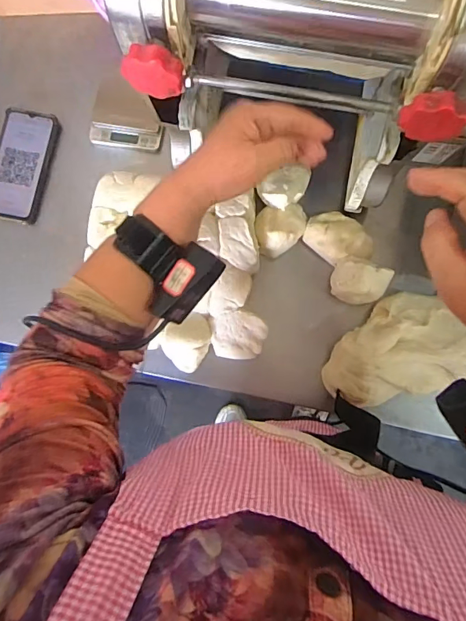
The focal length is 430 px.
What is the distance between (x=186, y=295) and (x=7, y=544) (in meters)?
0.210

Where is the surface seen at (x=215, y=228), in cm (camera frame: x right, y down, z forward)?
(-2.3, -10.8, 57.0)

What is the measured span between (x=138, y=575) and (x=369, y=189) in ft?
1.614

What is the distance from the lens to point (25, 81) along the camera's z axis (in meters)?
0.650

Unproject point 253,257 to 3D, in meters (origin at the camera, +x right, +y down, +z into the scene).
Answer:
(0.027, -0.070, 0.563)

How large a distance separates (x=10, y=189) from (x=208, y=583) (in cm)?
60.0

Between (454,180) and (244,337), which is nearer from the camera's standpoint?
(454,180)

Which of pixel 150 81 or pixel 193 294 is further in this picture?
pixel 193 294

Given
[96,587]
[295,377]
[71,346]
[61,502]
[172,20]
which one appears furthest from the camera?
[295,377]

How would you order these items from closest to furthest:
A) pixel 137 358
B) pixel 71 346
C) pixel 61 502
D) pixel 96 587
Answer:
pixel 96 587, pixel 61 502, pixel 71 346, pixel 137 358

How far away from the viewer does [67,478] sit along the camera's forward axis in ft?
0.834

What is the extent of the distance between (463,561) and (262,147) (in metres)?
0.318

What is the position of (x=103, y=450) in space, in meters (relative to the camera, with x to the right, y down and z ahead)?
(-0.089, 0.096, 0.296)

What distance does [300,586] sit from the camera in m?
0.222

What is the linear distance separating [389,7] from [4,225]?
561mm

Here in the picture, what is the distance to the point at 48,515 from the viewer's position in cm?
22.4

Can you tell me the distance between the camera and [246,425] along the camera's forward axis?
35.4 centimetres

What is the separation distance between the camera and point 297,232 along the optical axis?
0.584 meters

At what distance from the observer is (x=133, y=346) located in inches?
14.70

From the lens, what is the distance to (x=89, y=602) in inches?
7.62

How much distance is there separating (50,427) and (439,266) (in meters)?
0.277

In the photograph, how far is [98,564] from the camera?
8.25 inches

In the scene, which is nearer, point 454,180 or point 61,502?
point 61,502
